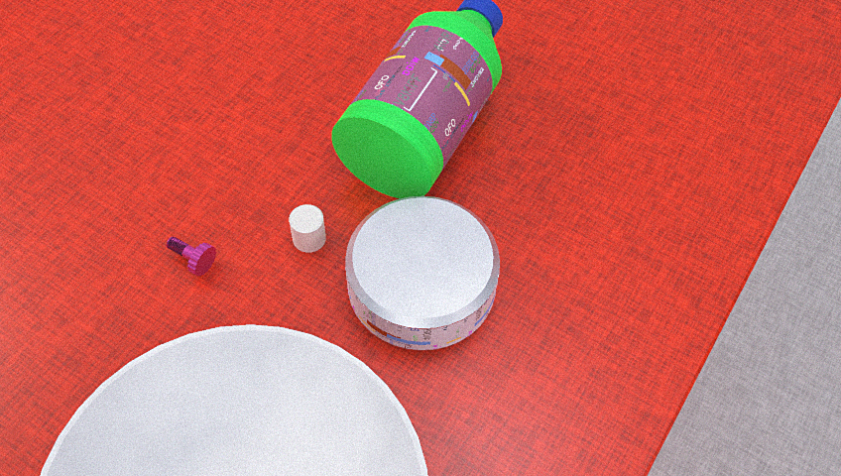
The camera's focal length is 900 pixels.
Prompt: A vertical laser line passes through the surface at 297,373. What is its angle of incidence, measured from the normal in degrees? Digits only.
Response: 49

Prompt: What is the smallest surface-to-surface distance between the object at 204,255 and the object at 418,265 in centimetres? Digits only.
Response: 7.8

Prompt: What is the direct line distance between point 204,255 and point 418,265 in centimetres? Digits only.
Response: 12.4

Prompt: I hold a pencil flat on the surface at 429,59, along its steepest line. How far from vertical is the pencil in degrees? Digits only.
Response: 86

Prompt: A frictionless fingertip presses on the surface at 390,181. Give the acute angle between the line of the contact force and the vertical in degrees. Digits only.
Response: 90

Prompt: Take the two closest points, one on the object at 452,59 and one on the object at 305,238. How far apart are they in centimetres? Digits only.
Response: 4.0

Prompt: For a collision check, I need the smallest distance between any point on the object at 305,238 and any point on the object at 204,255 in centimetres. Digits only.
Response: 4.4

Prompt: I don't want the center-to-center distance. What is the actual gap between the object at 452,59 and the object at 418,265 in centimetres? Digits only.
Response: 0.8

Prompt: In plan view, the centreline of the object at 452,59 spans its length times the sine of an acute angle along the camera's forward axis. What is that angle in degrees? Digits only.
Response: 62

